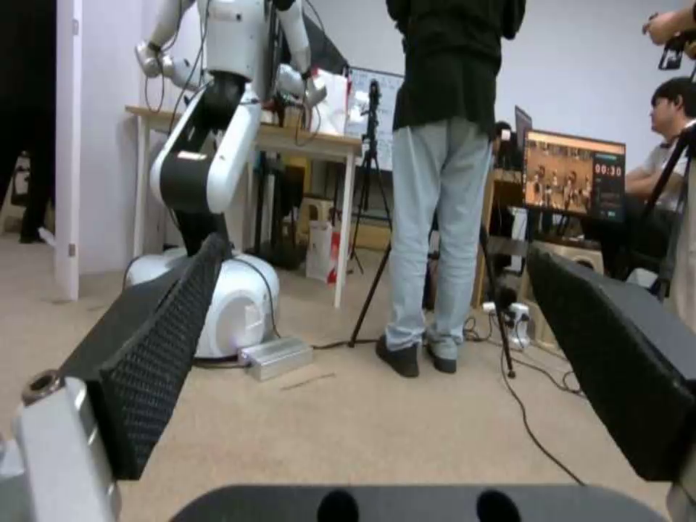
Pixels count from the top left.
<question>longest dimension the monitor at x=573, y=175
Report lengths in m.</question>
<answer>0.56</answer>
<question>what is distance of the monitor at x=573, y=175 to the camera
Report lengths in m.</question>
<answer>1.86</answer>
